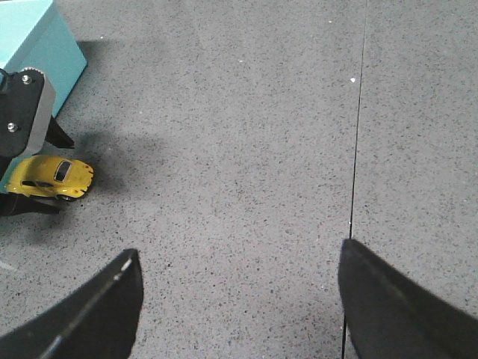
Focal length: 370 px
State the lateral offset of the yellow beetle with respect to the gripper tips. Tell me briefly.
That's 21.8 cm left.
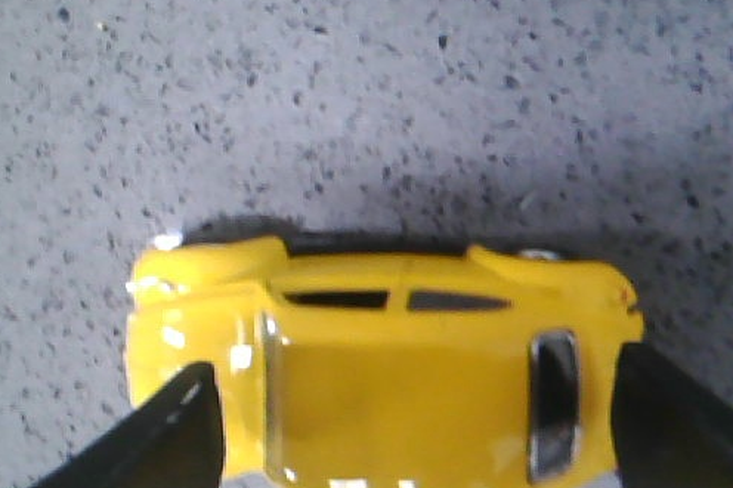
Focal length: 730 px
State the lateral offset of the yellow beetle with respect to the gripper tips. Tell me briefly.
That's 0.4 cm left.
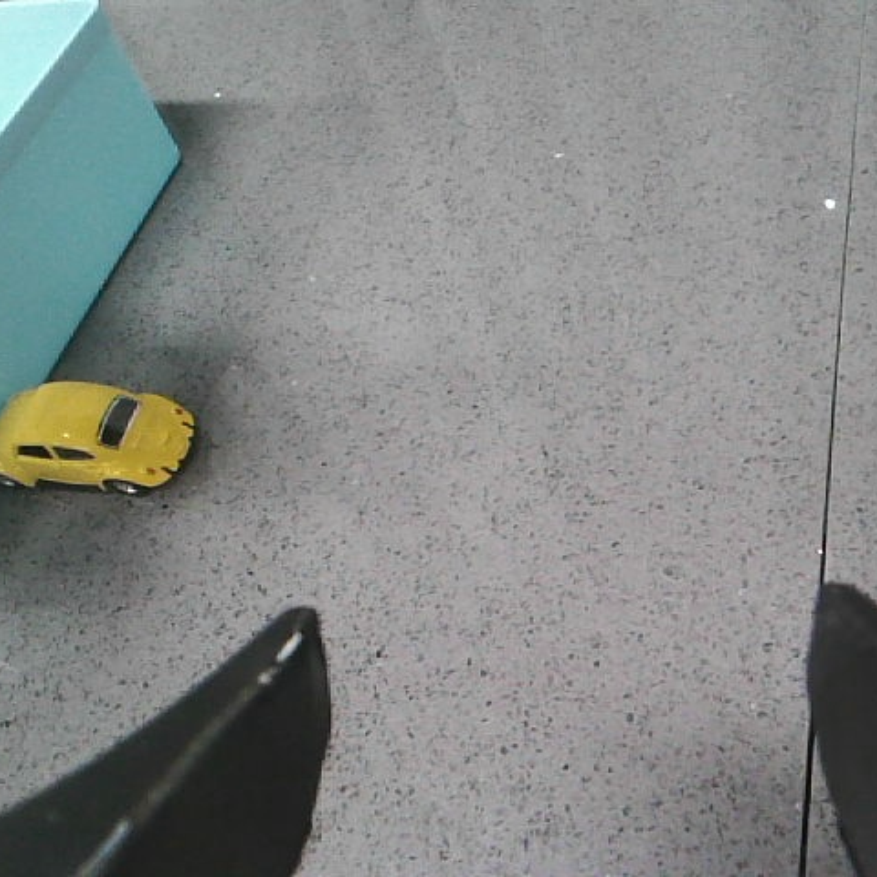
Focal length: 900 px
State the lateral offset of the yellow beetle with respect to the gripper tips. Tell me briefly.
That's 20.8 cm left.
